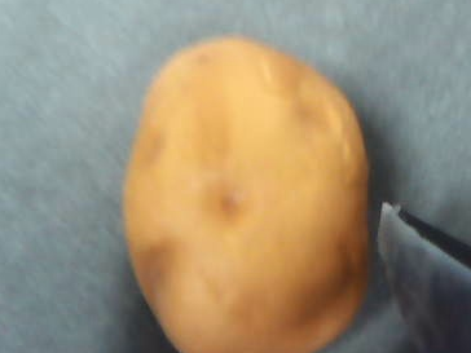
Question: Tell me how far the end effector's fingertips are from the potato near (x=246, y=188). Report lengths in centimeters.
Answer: 1.7 cm

